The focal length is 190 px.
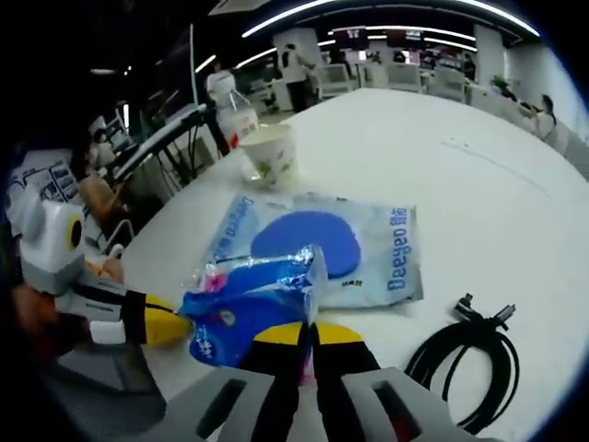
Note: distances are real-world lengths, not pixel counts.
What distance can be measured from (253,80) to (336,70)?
7.016 feet

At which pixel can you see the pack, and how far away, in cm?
(244, 308), 13.3 cm

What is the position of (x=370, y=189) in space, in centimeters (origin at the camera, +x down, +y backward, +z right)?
(-5.3, -23.8, 8.7)

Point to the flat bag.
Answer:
(368, 249)

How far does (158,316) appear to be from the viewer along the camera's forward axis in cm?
11.3

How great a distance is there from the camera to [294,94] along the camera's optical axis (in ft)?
8.674

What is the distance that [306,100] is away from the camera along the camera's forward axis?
2758mm

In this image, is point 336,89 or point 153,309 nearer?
point 153,309

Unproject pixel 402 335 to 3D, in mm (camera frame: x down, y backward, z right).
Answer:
(81, -120, 76)

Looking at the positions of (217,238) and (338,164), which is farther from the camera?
(338,164)

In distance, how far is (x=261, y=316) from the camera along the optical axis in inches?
5.01

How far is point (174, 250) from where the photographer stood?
0.250 metres

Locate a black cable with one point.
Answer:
(469, 354)

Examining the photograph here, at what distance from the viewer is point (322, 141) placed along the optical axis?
1.215ft

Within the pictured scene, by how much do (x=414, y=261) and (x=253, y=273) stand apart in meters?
0.125

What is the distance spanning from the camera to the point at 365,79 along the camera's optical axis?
267.4cm

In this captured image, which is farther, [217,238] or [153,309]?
[217,238]

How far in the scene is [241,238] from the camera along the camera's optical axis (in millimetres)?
215

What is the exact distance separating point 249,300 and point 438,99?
0.987 m

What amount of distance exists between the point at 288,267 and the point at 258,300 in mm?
34
